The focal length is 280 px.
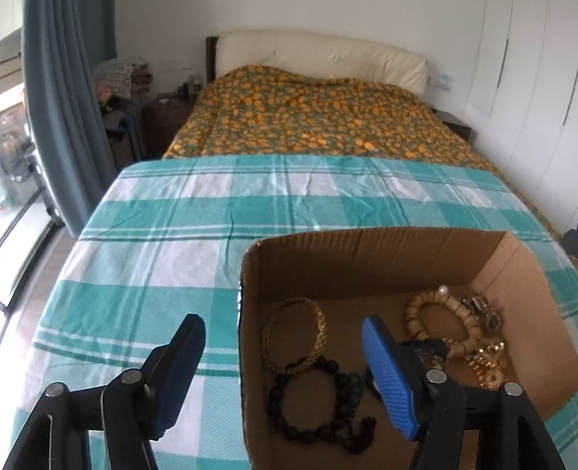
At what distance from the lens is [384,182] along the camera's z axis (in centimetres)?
48.0

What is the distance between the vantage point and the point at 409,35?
5.800 ft

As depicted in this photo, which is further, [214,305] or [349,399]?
[214,305]

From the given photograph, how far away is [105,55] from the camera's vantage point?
1.571 metres

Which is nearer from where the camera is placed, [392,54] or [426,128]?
[426,128]

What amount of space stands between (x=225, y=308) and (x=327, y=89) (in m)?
1.845

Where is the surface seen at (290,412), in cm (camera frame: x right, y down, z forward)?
(0.2, 14.0, 19.5)

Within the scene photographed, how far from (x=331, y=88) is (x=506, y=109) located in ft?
5.028

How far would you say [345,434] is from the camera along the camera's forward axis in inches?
6.90

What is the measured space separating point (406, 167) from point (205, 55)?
6.290 feet

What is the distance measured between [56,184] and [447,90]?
308.6cm

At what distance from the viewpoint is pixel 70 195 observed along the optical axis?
1223 mm

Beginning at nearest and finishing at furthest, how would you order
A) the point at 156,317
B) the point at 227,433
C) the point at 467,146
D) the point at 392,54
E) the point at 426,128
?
the point at 227,433
the point at 156,317
the point at 467,146
the point at 426,128
the point at 392,54

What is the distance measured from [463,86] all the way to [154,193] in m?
2.851

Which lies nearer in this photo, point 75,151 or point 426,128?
point 75,151

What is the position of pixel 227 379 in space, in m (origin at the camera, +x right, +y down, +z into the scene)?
(-0.053, 0.124, 0.218)

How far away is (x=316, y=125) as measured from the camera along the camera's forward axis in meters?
1.465

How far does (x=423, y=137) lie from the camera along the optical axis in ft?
4.969

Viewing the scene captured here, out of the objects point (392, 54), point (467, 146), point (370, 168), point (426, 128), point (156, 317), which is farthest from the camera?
point (392, 54)

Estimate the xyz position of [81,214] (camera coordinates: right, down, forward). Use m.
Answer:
(-1.188, -0.132, 1.314)

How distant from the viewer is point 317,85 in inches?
68.90

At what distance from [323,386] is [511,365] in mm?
221

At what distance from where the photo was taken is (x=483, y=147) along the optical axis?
2.058 meters
